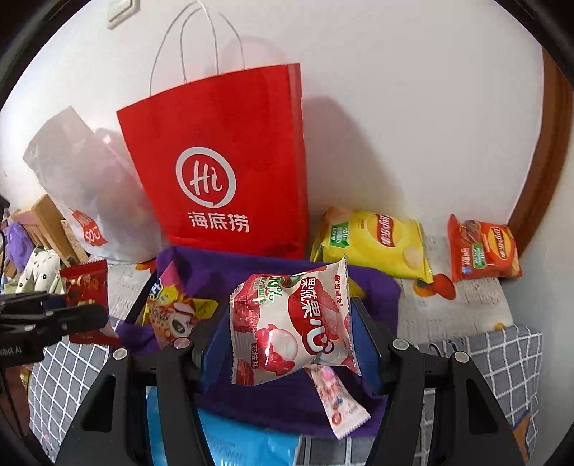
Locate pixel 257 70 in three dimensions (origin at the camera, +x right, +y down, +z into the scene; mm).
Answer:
(-29, -145, 141)

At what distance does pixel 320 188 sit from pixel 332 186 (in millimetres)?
20

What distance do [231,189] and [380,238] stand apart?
8.57 inches

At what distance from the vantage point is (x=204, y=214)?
0.280 metres

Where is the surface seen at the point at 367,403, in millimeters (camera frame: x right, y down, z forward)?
(74, 154, 163)

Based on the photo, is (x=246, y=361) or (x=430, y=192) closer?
(x=246, y=361)

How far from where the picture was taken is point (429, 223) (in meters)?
0.360

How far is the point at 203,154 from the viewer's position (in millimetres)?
215

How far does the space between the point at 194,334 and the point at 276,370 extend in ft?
0.130

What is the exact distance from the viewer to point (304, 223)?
0.972ft

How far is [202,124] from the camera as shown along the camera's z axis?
0.616 ft

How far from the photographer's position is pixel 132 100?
10.36 inches

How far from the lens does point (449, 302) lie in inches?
10.44

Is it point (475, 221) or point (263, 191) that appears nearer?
point (263, 191)

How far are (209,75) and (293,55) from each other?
0.128m

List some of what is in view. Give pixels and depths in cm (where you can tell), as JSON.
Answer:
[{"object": "tall red paper bag", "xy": [222, 172], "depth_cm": 22.8}, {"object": "orange chip bag", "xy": [482, 251]}, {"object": "white plastic bag", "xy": [93, 193]}, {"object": "pink candy stick", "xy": [339, 405], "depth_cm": 15.3}, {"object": "yellow chip bag", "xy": [376, 243], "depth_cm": 30.2}]

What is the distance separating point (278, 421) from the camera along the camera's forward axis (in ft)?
0.505

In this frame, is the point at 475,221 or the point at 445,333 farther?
the point at 475,221
